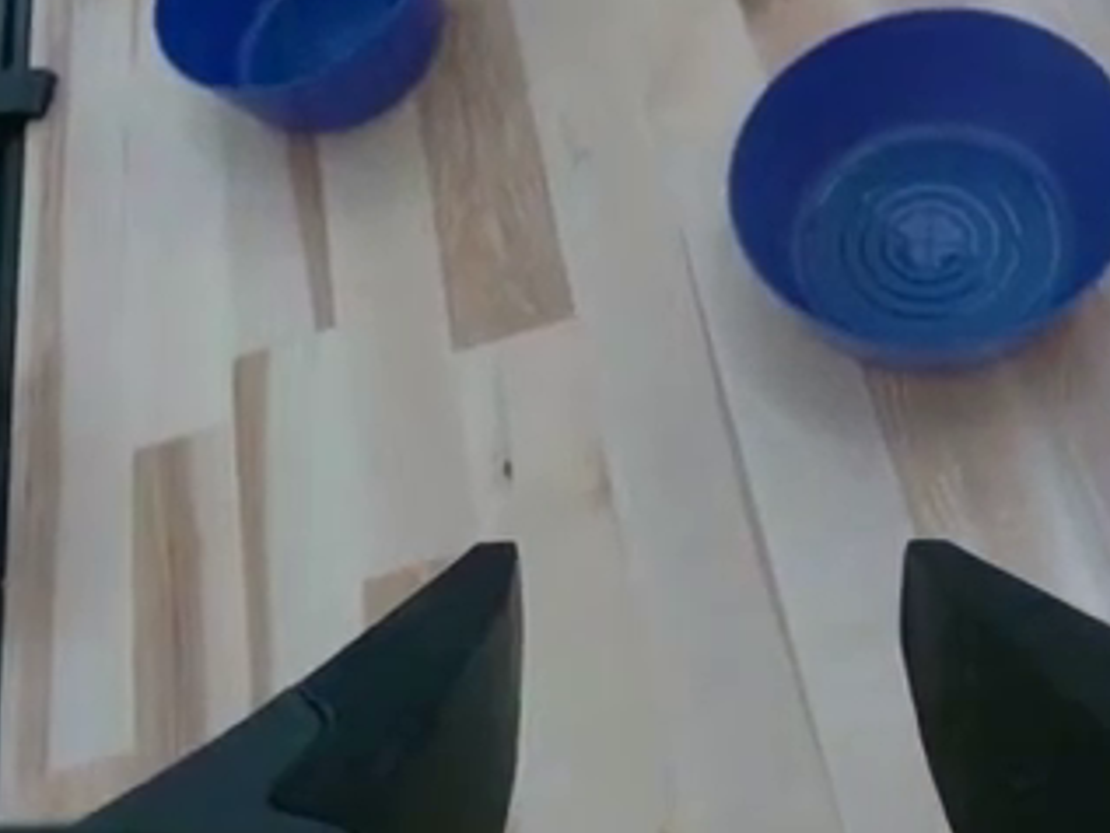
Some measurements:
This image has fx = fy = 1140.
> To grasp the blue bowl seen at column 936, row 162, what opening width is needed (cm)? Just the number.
11.2
